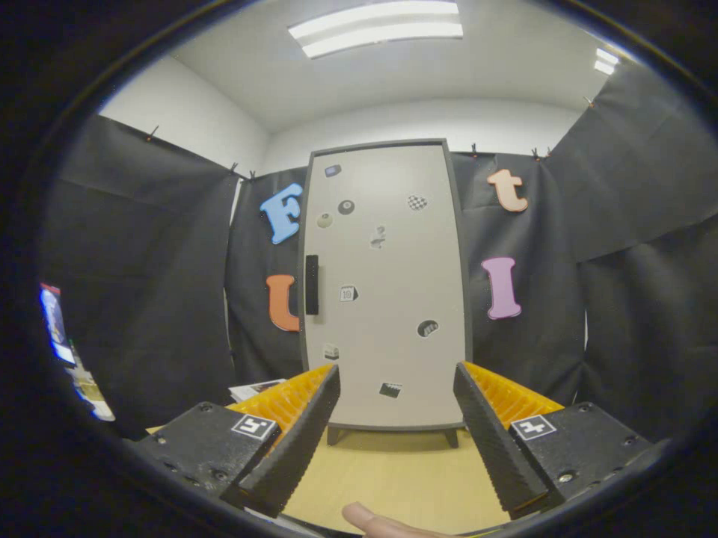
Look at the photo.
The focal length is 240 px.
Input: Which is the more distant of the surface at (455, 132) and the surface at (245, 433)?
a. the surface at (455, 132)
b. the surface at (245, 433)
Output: a
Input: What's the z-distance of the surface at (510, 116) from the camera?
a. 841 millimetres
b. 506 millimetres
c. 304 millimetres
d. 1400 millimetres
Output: d
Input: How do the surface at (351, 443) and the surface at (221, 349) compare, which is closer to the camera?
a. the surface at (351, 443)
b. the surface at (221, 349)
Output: a
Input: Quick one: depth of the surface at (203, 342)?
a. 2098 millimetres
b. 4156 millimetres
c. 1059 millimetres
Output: c
